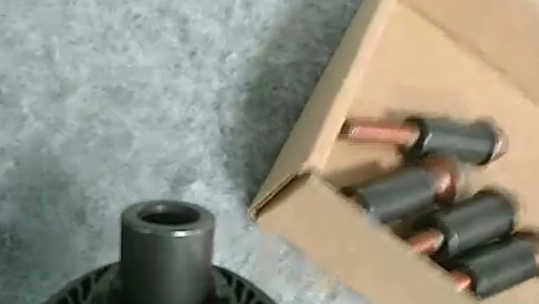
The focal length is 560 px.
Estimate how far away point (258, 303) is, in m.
0.110
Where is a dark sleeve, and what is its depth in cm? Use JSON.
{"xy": [169, 250], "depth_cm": 10.7}
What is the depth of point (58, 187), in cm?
17.1
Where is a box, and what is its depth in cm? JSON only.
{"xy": [366, 250], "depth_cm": 17.3}
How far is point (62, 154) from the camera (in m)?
0.176
